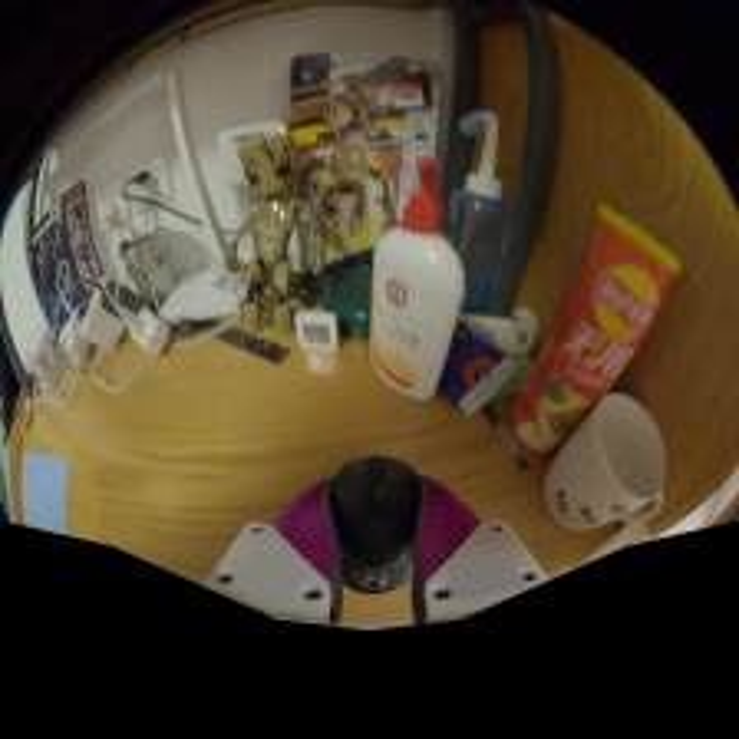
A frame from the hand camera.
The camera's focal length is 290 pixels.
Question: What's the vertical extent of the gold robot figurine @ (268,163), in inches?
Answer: 8.5

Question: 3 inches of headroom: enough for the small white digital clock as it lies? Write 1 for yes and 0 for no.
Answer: 1

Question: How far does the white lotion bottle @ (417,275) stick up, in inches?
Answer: 7.2

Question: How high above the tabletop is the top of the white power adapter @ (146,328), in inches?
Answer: 1.7

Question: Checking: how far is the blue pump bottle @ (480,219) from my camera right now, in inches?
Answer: 10.2

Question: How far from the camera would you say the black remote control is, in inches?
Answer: 12.6

